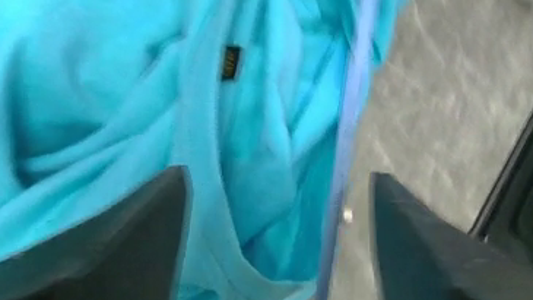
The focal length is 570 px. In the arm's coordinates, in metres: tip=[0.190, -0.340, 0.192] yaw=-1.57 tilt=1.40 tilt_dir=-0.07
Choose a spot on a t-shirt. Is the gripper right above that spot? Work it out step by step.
T-shirt: pixel (57, 97)
Spot straight below the gripper: (199, 260)
Gap right in the image ≈ -0.064 m
Gap up in the image ≈ 0.063 m
Image right, in the arm's axes = (cos(yaw), sin(yaw)) = (cos(-1.57), sin(-1.57)) = (0.001, -1.000)
Image up, in the arm's axes = (-sin(yaw), cos(yaw)) = (1.000, 0.001)
Move = gap right * image right + gap up * image up = -0.064 * (0.001, -1.000) + 0.063 * (1.000, 0.001) = (0.063, 0.064) m
Target = tip + move = (0.190, -0.340) + (0.063, 0.064) = (0.253, -0.276) m
Distance to move = sqrt(0.063^2 + 0.064^2) = 0.090 m
Lined up (within 0.02 m)? 0.090 >= 0.02, so no
